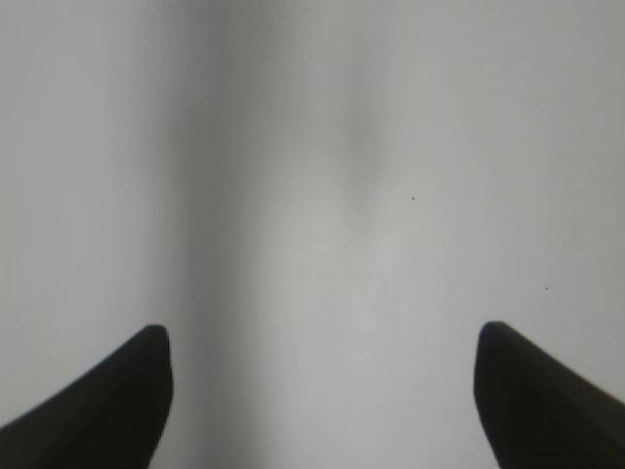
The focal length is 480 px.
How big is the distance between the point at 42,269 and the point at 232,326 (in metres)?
0.12

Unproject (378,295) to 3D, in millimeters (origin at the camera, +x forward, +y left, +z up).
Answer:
(296, -41, -47)

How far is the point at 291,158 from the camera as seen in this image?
11.44 inches

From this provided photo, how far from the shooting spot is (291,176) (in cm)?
29.1

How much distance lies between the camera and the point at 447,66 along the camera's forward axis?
0.935ft

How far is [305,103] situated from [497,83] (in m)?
0.11

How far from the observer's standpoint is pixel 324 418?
0.981ft

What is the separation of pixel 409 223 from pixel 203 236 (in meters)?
0.13

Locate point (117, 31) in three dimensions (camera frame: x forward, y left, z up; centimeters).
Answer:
(28.5, 11.5, 11.0)

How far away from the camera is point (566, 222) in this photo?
292 millimetres

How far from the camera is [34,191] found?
0.29 meters

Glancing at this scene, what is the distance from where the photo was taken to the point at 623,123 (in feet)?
0.94

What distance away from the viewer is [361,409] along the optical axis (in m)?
0.30

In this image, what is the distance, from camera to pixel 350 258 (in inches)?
11.57

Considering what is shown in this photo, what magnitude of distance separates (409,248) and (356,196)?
0.149 feet

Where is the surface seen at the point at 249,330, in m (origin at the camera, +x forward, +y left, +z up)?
(0.296, 0.039, -0.069)

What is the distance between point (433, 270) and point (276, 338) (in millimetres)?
105

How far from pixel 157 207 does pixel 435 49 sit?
0.19 metres
